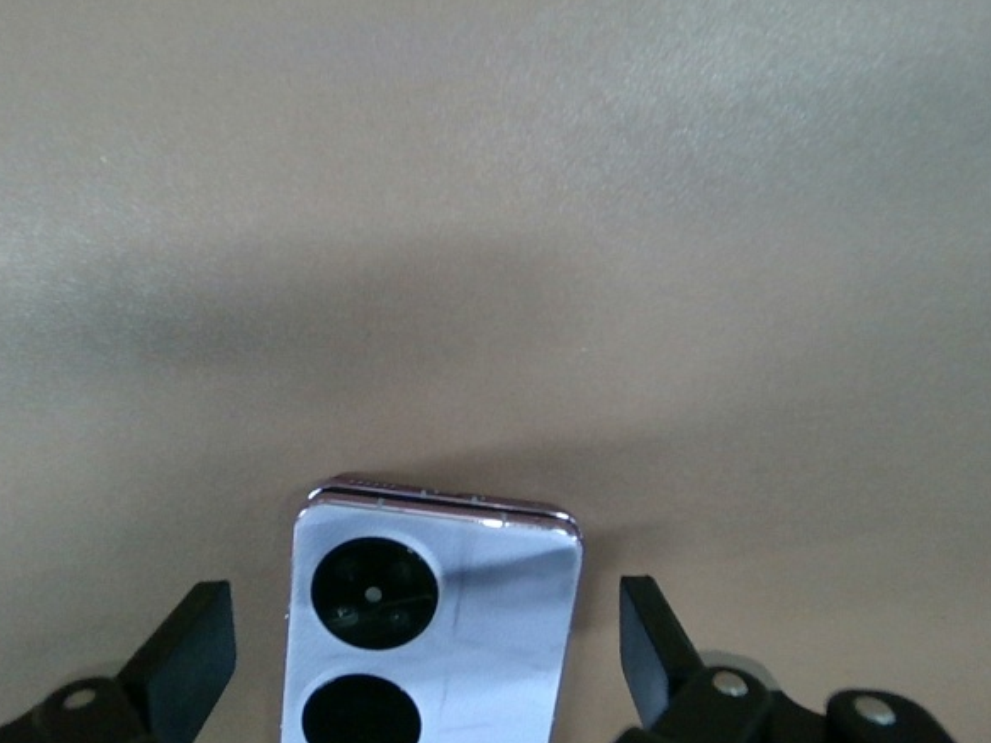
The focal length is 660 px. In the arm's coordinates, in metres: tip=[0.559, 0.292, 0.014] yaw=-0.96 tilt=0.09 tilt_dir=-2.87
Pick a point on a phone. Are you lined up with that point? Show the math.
Phone: at (431, 611)
Spot straight below the gripper: (427, 587)
Error right in the picture ≈ 0.001 m
Error up in the picture ≈ -0.007 m
Picture right, in the arm's axes = (cos(yaw), sin(yaw)) = (cos(-0.96), sin(-0.96)) = (0.574, -0.819)
Picture up, in the arm's axes = (-sin(yaw), cos(yaw)) = (0.819, 0.574)
Move = error right * picture right + error up * picture up = 0.001 * (0.574, -0.819) + (-0.007) * (0.819, 0.574) = (-0.005, -0.005) m
New position = tip + move = (0.559, 0.292) + (-0.005, -0.005) = (0.554, 0.287) m
Distance to move = sqrt((-0.005)^2 + (-0.005)^2) = 0.007 m
Lined up (within 0.02 m)? 0.007 < 0.02, so yes
